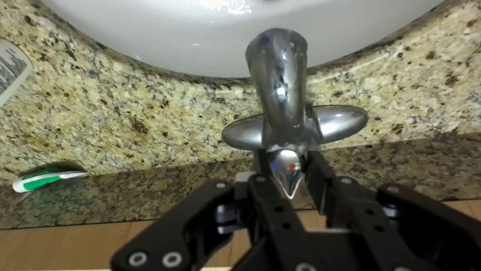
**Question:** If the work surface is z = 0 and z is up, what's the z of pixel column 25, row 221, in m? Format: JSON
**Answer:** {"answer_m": 0.068}

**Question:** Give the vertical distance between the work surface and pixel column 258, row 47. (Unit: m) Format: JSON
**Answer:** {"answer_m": 0.062}

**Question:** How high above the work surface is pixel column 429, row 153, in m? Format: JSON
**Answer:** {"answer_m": 0.020}

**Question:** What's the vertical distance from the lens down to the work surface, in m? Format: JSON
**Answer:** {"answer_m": 0.227}

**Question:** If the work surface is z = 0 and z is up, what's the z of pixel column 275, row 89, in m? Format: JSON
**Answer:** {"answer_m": 0.074}

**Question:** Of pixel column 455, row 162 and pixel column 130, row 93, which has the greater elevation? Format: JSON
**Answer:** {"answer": "pixel column 455, row 162"}

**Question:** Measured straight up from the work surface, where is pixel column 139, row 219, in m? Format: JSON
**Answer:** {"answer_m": 0.077}

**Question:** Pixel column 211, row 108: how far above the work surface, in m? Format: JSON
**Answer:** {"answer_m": 0.000}

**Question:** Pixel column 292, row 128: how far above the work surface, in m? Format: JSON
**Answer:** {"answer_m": 0.075}

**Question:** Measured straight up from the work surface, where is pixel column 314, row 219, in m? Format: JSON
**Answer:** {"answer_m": 0.086}

